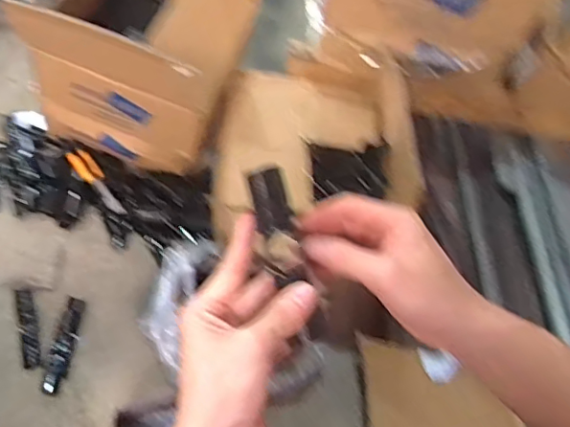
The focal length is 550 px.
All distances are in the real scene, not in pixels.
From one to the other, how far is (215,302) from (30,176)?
0.712m

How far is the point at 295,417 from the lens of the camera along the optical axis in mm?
874

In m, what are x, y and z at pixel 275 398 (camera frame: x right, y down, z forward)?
(-0.022, 0.266, 0.837)

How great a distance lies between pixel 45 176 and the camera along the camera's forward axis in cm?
96.2

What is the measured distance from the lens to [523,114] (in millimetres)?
1156

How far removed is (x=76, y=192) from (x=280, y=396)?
1.596 feet

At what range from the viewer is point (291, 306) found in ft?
1.300

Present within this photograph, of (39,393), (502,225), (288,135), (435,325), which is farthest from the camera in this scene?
(502,225)

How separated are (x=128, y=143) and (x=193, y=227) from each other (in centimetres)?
19.3

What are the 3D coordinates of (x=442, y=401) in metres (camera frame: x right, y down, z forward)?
(0.209, 0.263, 0.877)

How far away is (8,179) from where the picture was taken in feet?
3.135

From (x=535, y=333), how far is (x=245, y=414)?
21.0cm

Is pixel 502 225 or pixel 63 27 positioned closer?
pixel 63 27

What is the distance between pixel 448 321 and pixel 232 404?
168 millimetres

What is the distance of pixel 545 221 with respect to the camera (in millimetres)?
1103

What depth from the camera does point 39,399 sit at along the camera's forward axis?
794 millimetres

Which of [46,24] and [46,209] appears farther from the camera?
[46,209]

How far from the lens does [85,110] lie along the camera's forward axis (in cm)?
90.8

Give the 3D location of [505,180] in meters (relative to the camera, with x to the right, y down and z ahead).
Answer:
(0.389, -0.066, 1.132)

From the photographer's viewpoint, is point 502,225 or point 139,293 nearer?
point 139,293

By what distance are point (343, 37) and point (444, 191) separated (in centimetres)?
37.1

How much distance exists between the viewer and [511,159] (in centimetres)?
115.4

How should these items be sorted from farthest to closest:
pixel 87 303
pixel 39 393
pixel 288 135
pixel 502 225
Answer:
pixel 502 225 → pixel 288 135 → pixel 87 303 → pixel 39 393
